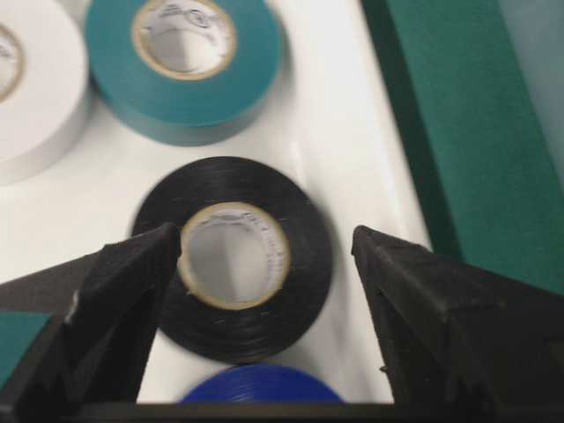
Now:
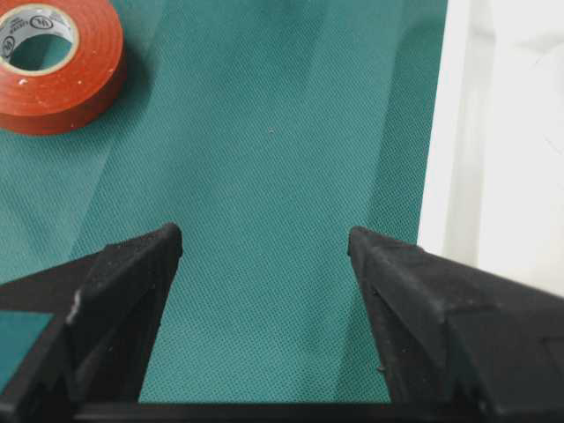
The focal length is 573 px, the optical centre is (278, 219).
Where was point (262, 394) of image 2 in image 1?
out of view
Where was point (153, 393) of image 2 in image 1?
out of view
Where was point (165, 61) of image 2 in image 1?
out of view
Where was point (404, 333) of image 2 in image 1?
on the gripper
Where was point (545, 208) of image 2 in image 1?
out of view
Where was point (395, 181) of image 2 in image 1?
out of view
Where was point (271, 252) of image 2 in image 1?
out of view
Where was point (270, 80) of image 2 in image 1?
out of view
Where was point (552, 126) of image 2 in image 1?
out of view
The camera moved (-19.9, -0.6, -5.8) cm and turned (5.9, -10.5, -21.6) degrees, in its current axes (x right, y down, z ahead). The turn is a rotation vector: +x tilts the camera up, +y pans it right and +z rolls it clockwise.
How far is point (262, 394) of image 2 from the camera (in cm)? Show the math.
In image 1: out of view, so can't triangulate
Depth by eye ≈ 23.0 cm
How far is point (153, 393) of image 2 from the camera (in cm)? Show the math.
In image 1: out of view, so can't triangulate
Depth by eye ≈ 22.5 cm
